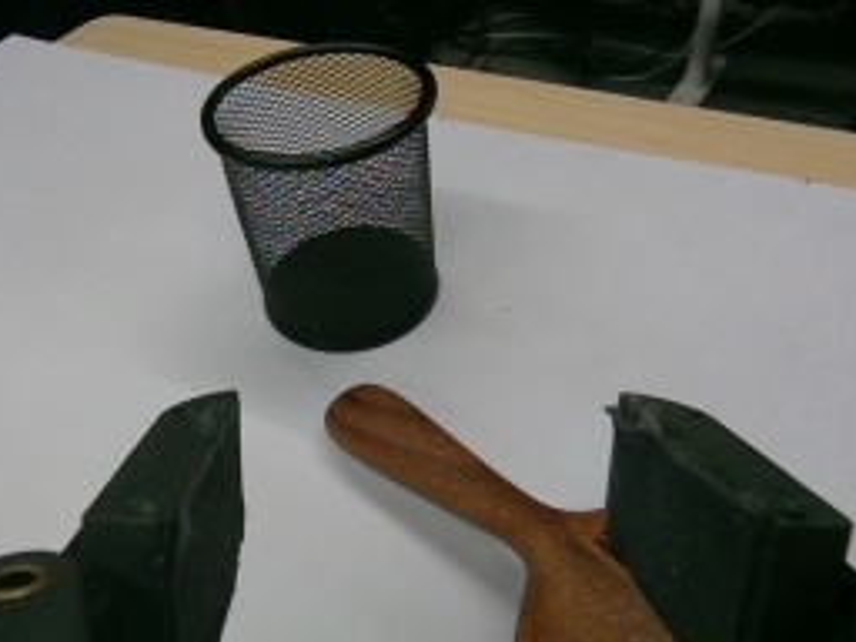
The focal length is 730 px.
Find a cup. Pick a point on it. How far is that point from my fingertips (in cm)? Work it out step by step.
Where the fingertips would meet: at (420, 442), depth ≈ 11.2 cm
Cup: at (319, 115), depth ≈ 31.3 cm
Ahead = object depth − fingertip depth = 31.3 − 11.2 = 20.1 cm
Right of the fingertips ≈ -2.8 cm
Down from the fingertips ≈ -12.9 cm
Total distance = √(ahead² + right² + down²) = √(20.1² + (-2.8)² + (-12.9)²) = 24.0 cm
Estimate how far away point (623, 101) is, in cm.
46.3
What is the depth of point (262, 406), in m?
0.306
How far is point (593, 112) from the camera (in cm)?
45.9
